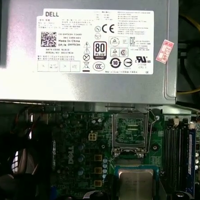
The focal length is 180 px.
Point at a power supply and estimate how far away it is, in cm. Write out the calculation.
Pixel: (81, 50)
Edge pixels: (1, 48), (176, 52)
Span in the image = √((176 − 1)² + (52 − 48)²) = 175 px
Real span ≈ 11.6 cm
Depth = focal length × real span / span in the image = 180 × 11.6 / 175 = 11.9 cm
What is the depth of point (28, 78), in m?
0.12
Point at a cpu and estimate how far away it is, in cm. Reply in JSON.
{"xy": [135, 187], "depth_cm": 15.0}
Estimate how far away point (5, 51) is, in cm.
11.7
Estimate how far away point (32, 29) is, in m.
0.12
